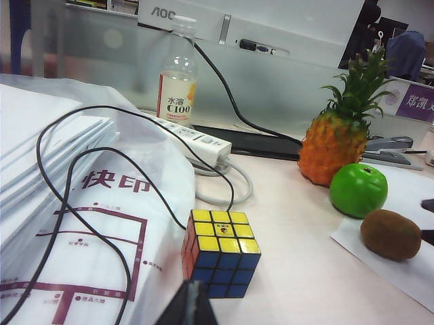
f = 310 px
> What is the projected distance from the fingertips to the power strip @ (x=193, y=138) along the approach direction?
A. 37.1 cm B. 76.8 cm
A
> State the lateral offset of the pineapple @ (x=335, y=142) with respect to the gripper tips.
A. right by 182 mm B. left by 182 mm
A
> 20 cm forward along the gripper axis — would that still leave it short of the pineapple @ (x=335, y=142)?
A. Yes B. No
A
